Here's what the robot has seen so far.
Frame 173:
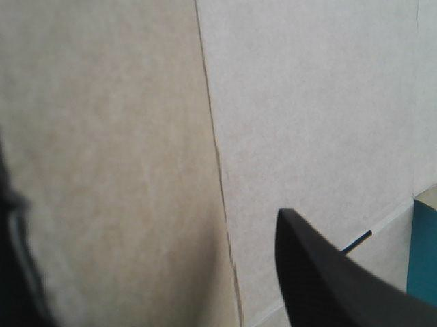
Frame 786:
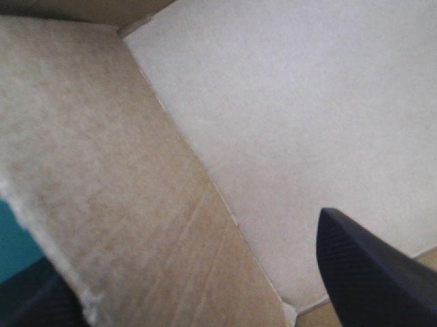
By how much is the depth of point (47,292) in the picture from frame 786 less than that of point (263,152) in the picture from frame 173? 8.5 cm.
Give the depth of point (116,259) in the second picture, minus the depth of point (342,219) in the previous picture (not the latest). -11.4 cm.
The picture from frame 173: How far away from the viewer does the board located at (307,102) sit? About 16.9 cm.
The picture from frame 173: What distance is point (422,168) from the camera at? About 25.7 cm.
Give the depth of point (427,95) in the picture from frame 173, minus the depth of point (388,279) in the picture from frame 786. 16.6 cm.
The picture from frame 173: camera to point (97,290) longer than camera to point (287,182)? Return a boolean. False
